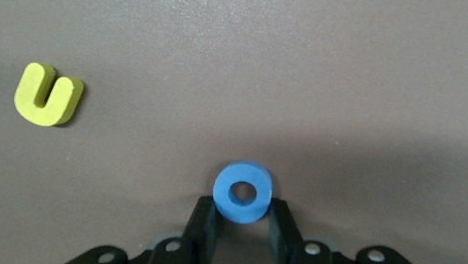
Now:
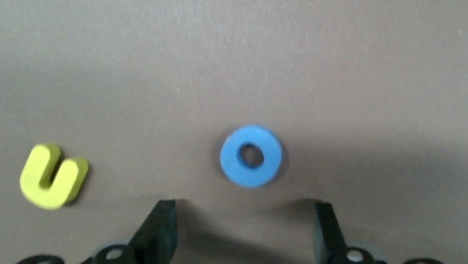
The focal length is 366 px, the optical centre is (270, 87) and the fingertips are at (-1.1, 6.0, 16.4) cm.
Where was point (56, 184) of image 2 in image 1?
[50, 102]
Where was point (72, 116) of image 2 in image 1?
[66, 37]
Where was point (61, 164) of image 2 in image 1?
[56, 82]
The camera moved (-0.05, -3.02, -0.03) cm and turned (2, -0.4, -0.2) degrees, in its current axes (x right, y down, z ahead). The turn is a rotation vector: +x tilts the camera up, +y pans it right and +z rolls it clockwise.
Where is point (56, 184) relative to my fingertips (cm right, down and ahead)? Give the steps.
Same point in image 1: (50, 102)
Lens distortion: small
With the camera's turn undone = (50, 102) rotated by (-2, 0.4, 0.2) degrees = (53, 114)
Parallax in y = 114 - 184 = -70 px
Pixels from centre = 114 - 87 = 27 px
Depth = (focal length · move down - pixels from centre · move ahead) / parallax = (366 · (-3.02) - 27 · (-0.03)) / (-70) = (-1105.32 - (-0.81)) / (-70) = -1104.51 / (-70) = 15.8 cm
Right of the camera = (x - centre x) · depth / focal length = (56 - 270) · 15.8 / 366 = -9.2 cm
Down from the camera = (y - centre y) · depth / focal length = (184 - 87) · 15.8 / 366 = 4.2 cm
From the fingertips = (right, down, depth) - fingertips = (-9.2, 4.2, 15.8) - (-1.1, 6.0, 16.4) = (-8.1, -1.8, -0.6) cm
Is that point where the fingertips would close? no
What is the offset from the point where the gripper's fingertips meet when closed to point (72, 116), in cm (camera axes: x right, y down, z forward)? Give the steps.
Same point in image 1: (66, 37)
Lens distortion: small
With the camera's turn undone = (66, 37) rotated by (-2, 0.4, 0.2) degrees = (70, 49)
Parallax in y = 49 - 116 = -67 px
Pixels from centre = 49 - 87 = -38 px
Depth = (focal length · move down - pixels from centre · move ahead) / parallax = (366 · (-3.02) - (-38) · (-0.03)) / (-67) = (-1105.32 - 1.14) / (-67) = -1106.46 / (-67) = 16.5 cm
Right of the camera = (x - centre x) · depth / focal length = (72 - 270) · 16.5 / 366 = -8.9 cm
Down from the camera = (y - centre y) · depth / focal length = (116 - 87) · 16.5 / 366 = 1.3 cm
From the fingertips = (right, down, depth) - fingertips = (-8.9, 1.3, 16.5) - (-1.1, 6.0, 16.4) = (-7.8, -4.7, 0.1) cm
Is that point where the fingertips would close? no
